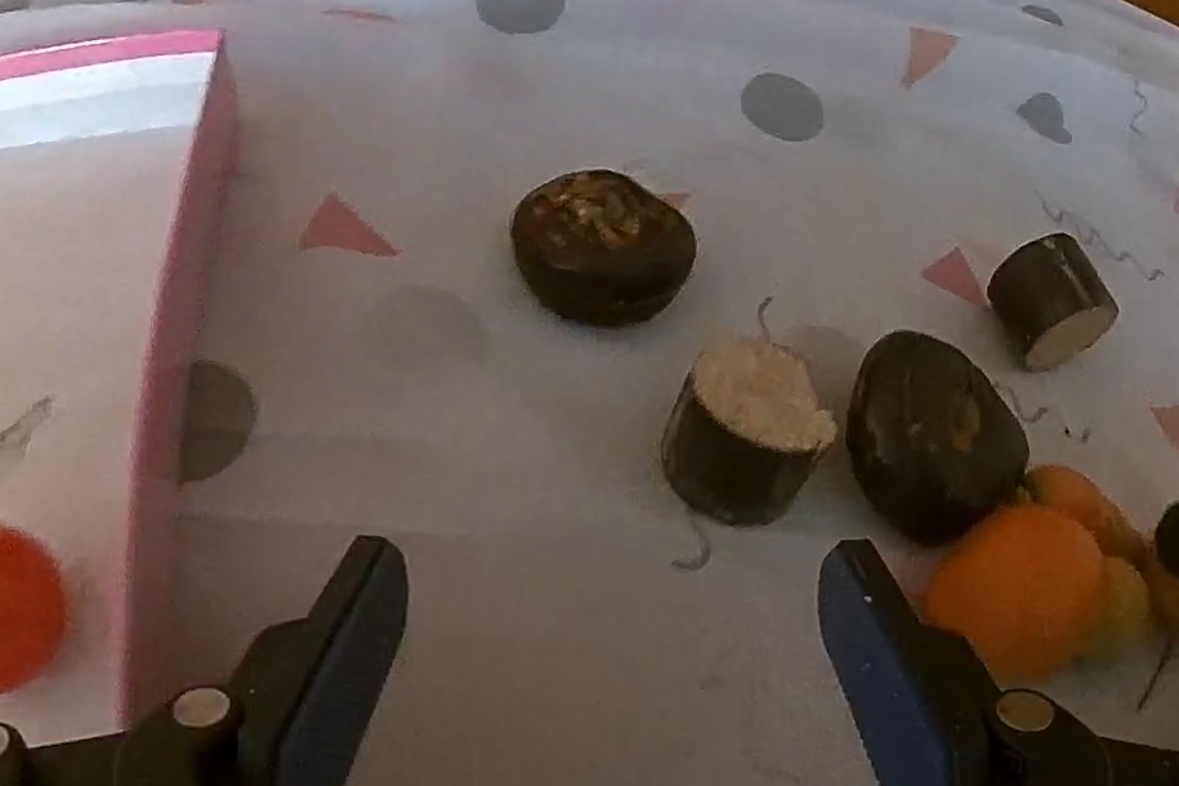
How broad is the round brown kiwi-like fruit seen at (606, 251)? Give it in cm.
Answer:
4.3 centimetres
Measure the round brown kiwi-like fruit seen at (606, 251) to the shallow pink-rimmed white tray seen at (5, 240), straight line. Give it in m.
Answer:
0.160 metres
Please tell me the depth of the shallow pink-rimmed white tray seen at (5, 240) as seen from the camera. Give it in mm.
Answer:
164 millimetres
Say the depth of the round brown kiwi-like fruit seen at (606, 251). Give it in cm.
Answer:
18.0 centimetres
